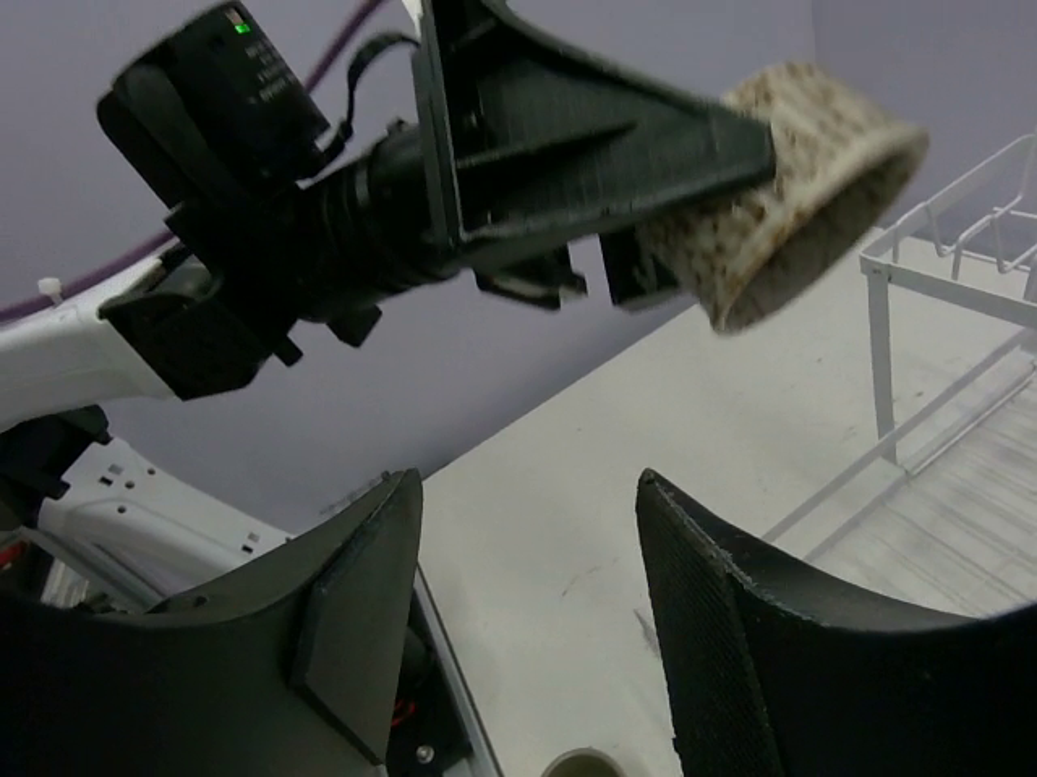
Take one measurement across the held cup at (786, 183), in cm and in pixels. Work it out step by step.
Real size ~ 6.3 cm
Endpoints: (704, 308), (850, 88)
Size in the image = sqrt((850 - 704)**2 + (308 - 88)**2) = 264 px
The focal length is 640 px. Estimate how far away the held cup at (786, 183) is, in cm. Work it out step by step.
Depth = focal length * real size / size in the image = 640 * 6.3 / 264 = 15.3 cm
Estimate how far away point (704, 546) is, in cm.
10.1
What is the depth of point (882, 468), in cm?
55.4
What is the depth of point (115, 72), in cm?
52.4
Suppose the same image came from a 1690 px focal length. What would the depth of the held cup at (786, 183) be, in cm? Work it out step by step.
Depth = focal length * real size / size in the image = 1690 * 6.3 / 264 = 40.3 cm
